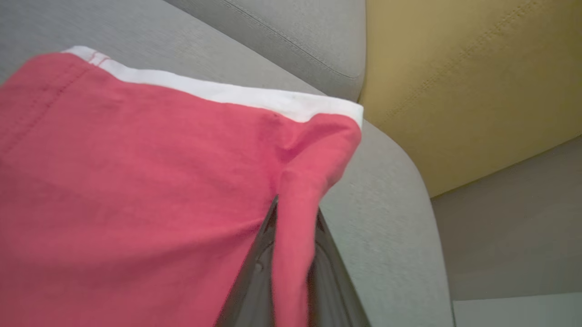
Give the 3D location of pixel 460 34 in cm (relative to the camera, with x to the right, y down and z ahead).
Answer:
(26.1, -22.8, 33.3)

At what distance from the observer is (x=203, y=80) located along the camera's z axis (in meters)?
0.201

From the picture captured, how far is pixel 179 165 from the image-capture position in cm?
14.8

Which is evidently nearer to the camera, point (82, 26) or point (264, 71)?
point (82, 26)

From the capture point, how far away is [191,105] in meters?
0.171

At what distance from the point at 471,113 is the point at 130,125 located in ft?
1.533

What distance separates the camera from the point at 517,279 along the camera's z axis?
420 mm

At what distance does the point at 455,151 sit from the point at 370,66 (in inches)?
10.76

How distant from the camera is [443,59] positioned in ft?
1.153

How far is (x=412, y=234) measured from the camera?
0.819ft

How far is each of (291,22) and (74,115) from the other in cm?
37.3

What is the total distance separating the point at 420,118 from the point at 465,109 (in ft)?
0.218

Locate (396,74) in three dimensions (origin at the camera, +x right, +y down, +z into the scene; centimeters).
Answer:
(20.8, -21.3, 43.9)

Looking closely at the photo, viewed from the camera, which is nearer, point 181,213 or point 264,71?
point 181,213

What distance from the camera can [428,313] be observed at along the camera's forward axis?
20.7 cm

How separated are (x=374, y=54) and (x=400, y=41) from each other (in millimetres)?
80

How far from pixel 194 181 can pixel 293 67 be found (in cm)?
32.8

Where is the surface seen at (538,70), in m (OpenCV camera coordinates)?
(0.344, -0.155, 0.291)

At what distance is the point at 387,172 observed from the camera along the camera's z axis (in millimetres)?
284

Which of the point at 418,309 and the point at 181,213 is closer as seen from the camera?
the point at 181,213

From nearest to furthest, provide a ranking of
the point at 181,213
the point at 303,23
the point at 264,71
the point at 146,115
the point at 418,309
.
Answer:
the point at 181,213
the point at 146,115
the point at 418,309
the point at 264,71
the point at 303,23

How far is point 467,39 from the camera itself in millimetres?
321

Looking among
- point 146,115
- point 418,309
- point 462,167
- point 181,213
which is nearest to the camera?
point 181,213
